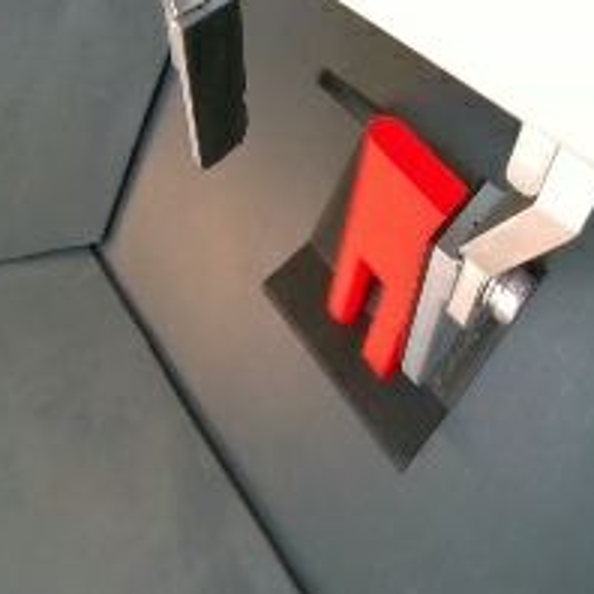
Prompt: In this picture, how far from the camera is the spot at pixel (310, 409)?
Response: 32 cm

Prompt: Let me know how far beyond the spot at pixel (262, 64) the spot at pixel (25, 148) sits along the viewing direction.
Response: 6 cm

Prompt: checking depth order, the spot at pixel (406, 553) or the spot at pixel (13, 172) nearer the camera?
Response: the spot at pixel (406, 553)

